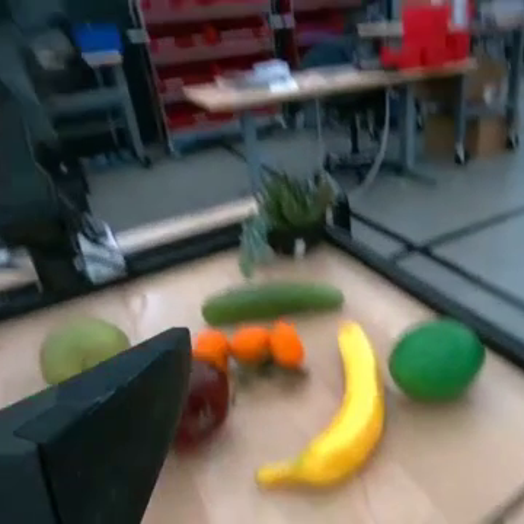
Q: I'm the arm. In my wrist camera, how far is the dark red apple above or below where I'm pointing? Reply in plain English.
A: Estimate: 18.2cm down.
Q: lateral offset of the cucumber from the gripper fingers? Reply in plain English.
A: It's 7.8cm left.
Q: remaining gripper advance to the cucumber? Reply in plain English.
A: 39.3cm along the approach axis.
Q: Are my fingertips within 90cm of the green pear? Write 1 for yes and 0 for no.
A: 1
Q: would 16cm of forward travel leave the gripper short of the dark red apple
Write 1 for yes and 0 for no.
A: 1
